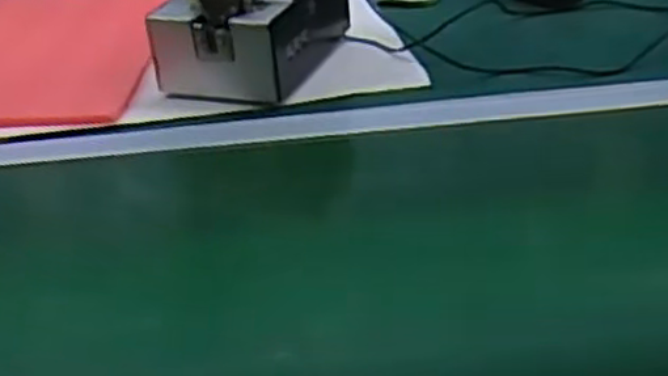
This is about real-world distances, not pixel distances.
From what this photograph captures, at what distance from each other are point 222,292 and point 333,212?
8.28 inches

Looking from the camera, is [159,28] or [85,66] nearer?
[159,28]

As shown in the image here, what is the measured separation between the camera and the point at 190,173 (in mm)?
1312

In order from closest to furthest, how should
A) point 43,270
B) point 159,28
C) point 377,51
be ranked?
point 159,28 < point 377,51 < point 43,270

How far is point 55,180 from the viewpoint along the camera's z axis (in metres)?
1.261

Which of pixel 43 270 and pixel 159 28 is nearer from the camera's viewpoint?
pixel 159 28

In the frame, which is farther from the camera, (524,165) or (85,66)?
(524,165)

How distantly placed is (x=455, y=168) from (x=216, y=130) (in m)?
0.591

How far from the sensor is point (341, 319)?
53.38 inches

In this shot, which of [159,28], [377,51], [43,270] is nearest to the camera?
[159,28]

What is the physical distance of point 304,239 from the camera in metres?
1.339

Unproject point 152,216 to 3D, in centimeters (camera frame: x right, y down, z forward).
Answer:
(-26.8, 4.3, 131.3)

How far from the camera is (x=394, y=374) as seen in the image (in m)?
1.348

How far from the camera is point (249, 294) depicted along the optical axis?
135.9cm

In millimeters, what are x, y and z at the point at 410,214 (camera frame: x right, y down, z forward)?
(111, 39, 1328)

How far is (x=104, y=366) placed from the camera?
1340 millimetres

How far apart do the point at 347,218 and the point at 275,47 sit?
1.889 ft

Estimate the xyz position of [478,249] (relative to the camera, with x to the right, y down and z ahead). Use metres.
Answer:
(0.210, 0.090, 1.328)

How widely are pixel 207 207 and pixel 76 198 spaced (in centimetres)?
19.0

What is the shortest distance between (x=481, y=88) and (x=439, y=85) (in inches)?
1.47

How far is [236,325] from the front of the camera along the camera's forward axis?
1.364 metres

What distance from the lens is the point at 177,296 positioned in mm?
1351

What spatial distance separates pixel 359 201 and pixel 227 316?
0.883 feet
